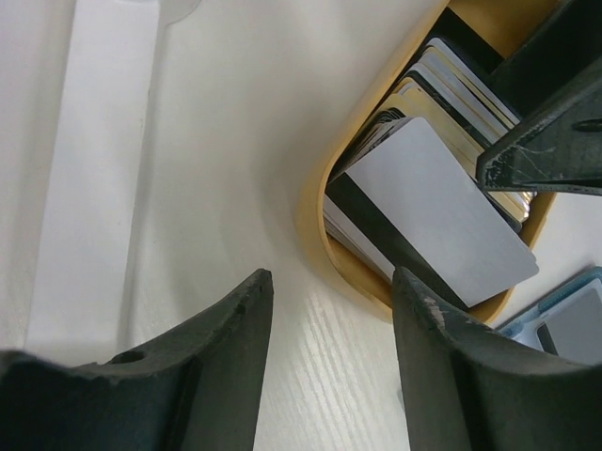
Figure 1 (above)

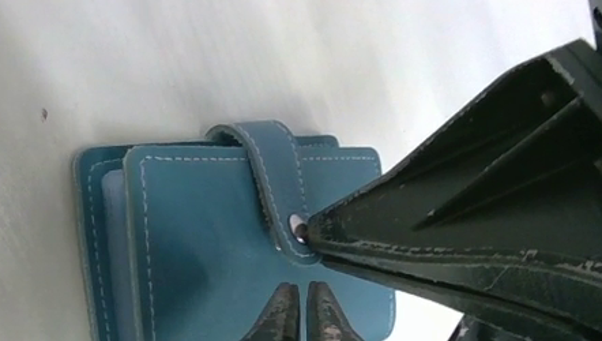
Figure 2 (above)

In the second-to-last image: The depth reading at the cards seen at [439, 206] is 156 millimetres.
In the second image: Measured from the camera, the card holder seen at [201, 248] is 150 millimetres away.
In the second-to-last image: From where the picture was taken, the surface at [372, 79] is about 214 millimetres away.
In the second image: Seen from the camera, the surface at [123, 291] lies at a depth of 141 millimetres.
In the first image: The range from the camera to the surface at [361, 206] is 161 millimetres.
